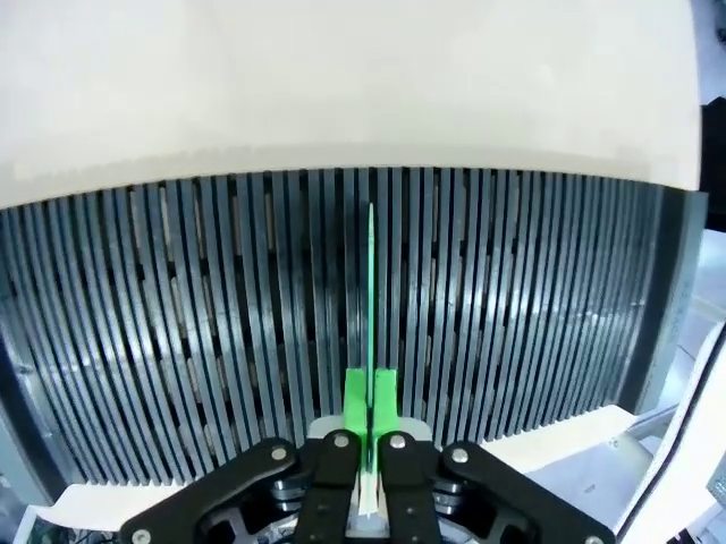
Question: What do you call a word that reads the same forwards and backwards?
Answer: A word that reads the same in both directions is called a palindrome.

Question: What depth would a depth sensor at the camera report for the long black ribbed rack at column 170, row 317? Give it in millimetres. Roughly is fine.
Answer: 180 millimetres

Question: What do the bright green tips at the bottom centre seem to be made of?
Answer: Green plastic

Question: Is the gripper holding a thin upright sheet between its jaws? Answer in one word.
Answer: Yes

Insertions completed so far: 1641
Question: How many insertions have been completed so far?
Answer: So far, 1641 insertions have been completed.

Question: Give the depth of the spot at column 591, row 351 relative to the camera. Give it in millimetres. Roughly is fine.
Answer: 256 millimetres

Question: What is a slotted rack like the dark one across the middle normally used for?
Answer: It is normally used to hold thin, flat items upright and apart from each other.

